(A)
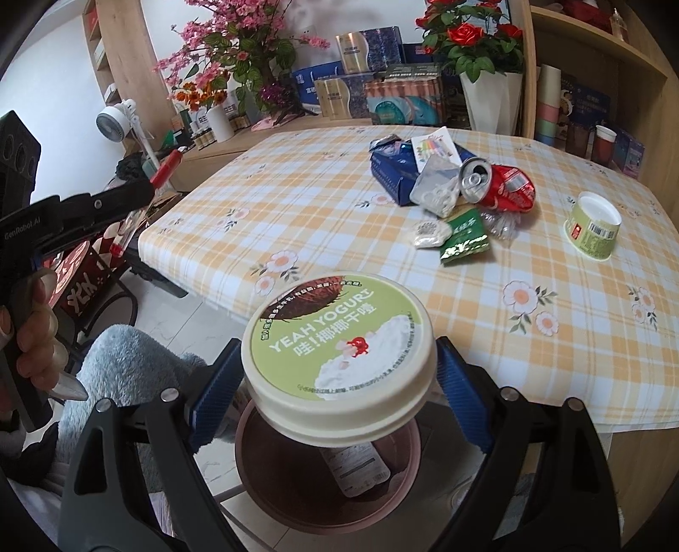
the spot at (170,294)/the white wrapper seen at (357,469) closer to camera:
The white wrapper seen at (357,469).
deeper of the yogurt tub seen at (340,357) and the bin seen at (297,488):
The bin.
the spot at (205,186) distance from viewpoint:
58 centimeters.
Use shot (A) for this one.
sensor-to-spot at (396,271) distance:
26 centimeters.
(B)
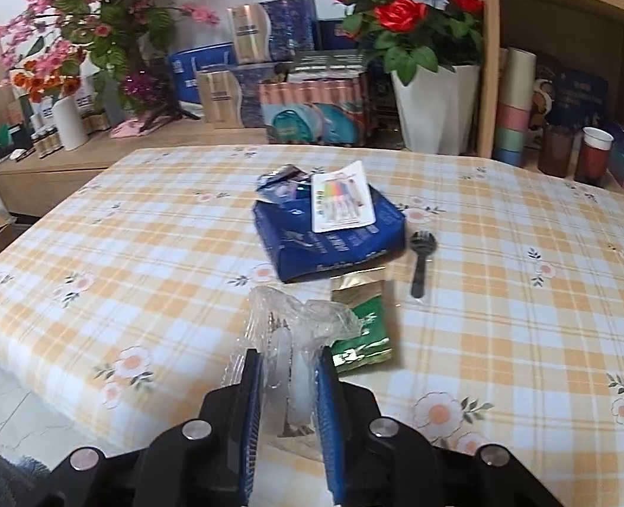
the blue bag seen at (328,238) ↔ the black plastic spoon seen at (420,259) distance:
10 centimeters.
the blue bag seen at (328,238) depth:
40 centimeters.
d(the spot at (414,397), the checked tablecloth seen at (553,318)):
17 centimeters.
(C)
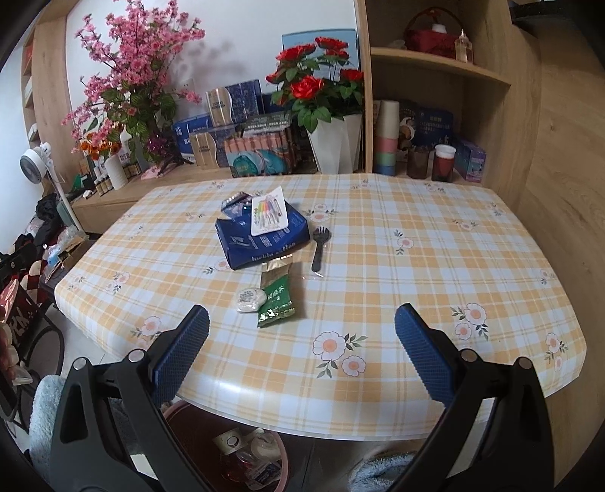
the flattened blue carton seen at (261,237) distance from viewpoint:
41 centimeters.
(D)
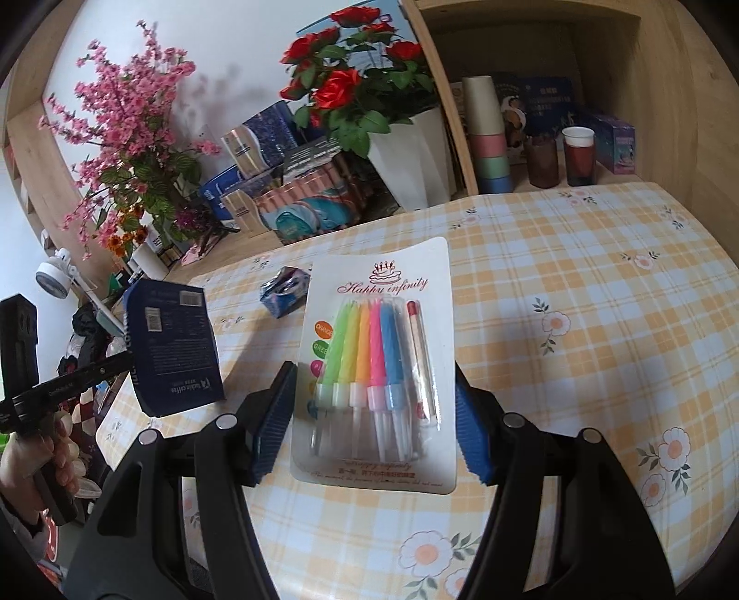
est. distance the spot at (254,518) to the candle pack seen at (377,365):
23 centimeters.
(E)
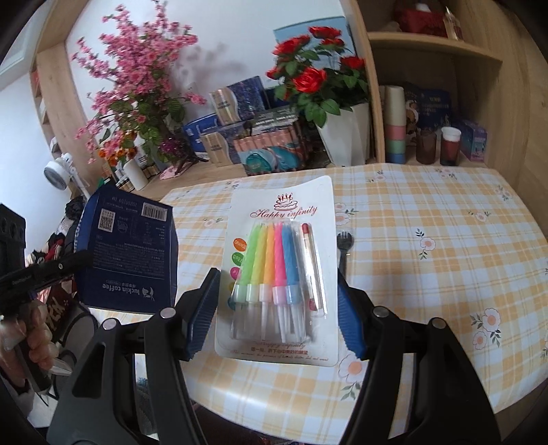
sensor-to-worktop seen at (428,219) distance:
32 centimeters.
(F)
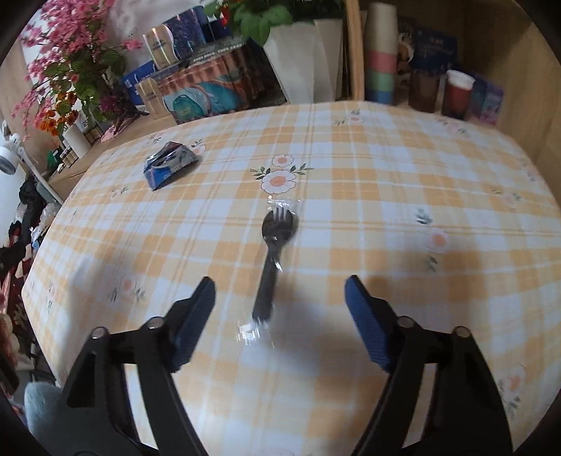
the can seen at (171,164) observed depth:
27 centimeters.
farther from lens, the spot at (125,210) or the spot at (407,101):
The spot at (407,101).
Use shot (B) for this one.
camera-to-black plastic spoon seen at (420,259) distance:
38 centimeters.
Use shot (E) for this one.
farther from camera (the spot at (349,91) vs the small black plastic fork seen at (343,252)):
The spot at (349,91).
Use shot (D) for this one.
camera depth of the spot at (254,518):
19 centimeters.
